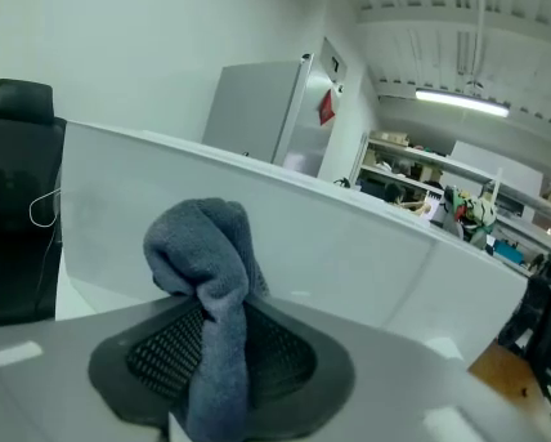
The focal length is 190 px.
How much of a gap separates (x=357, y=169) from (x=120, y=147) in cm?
334.6

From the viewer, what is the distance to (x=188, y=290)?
3.62 inches

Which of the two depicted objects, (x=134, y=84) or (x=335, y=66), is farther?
(x=335, y=66)

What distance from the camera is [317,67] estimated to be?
70.9cm

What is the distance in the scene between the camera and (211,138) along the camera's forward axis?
960 millimetres

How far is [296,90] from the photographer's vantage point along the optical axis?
71.2 cm

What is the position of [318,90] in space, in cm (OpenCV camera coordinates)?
(22.2, -58.2, 78.9)

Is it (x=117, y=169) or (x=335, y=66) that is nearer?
(x=117, y=169)

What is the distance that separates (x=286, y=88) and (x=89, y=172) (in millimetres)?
827

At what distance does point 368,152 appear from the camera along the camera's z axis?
115.82 inches

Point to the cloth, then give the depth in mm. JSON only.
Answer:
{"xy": [209, 311], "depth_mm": 89}

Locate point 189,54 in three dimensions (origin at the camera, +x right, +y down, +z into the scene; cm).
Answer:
(-43.6, -93.8, 78.7)

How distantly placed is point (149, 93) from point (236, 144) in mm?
560

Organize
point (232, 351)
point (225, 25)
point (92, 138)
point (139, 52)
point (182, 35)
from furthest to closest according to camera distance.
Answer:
point (225, 25) > point (182, 35) > point (139, 52) > point (92, 138) > point (232, 351)

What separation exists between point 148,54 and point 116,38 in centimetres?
19.1

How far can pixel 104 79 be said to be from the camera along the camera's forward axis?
0.548 metres

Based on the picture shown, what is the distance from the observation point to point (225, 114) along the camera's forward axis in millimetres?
900

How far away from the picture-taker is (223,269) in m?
0.093
